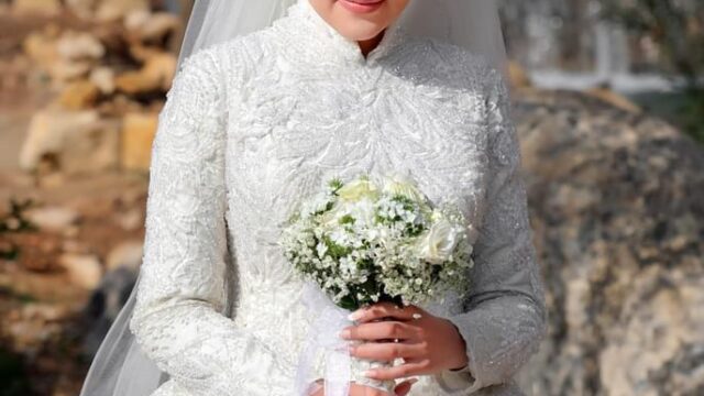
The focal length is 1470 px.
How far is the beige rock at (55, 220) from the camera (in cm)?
961.7
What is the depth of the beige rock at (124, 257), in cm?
837.5
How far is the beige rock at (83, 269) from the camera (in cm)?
875.8
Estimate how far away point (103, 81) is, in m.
12.344
